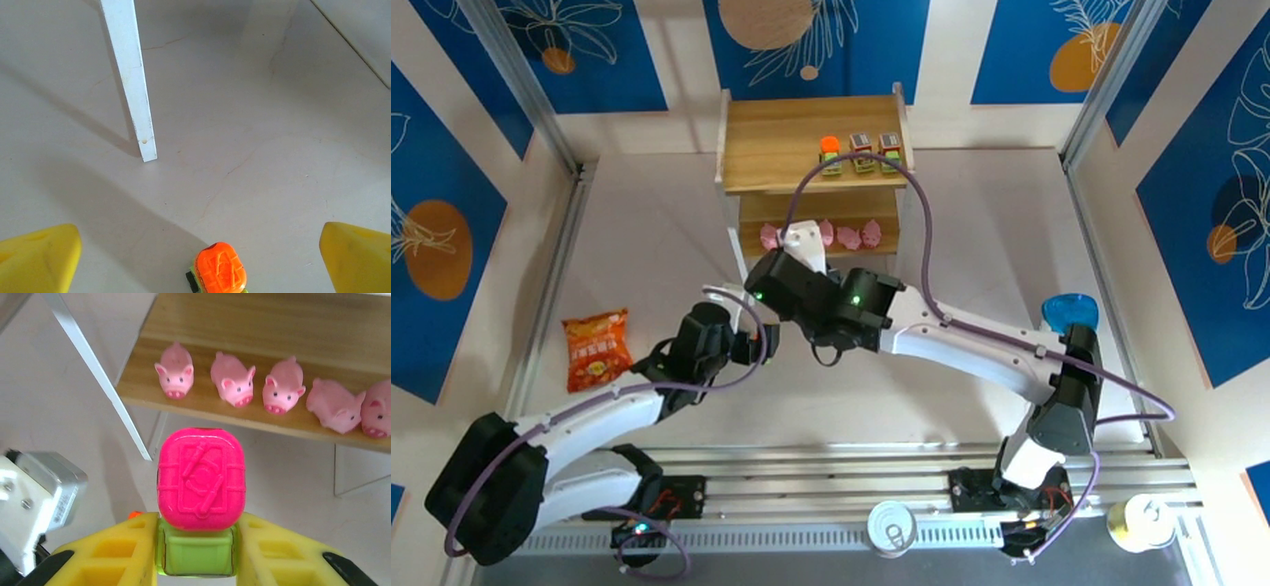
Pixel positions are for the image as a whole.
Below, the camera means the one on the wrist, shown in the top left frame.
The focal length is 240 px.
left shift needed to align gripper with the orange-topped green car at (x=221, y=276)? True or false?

False

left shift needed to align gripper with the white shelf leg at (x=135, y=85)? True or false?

True

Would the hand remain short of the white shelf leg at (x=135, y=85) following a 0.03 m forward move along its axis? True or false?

True

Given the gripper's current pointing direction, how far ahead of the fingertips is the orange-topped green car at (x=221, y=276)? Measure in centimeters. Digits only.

1.9

